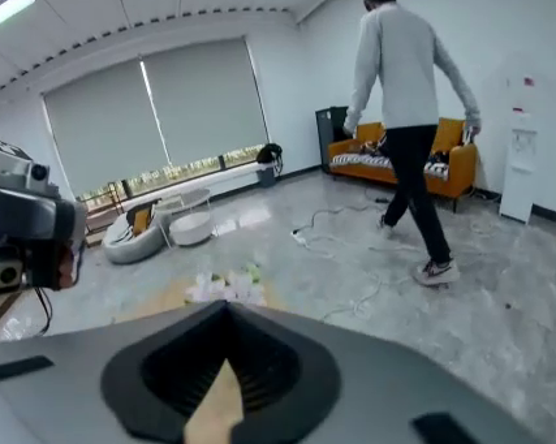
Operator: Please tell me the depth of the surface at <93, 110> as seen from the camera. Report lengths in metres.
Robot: About 1.86 m.
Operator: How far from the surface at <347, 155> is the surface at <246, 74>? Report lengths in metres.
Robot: About 2.15 m.
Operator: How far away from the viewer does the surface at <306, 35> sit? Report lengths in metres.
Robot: About 2.75 m.
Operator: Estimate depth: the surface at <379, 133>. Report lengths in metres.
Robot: About 2.54 m.
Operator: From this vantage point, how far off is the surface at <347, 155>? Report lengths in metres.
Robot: About 2.70 m.
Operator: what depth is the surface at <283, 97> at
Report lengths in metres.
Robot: About 3.14 m.
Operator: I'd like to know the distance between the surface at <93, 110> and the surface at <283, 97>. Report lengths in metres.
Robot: About 3.24 m.
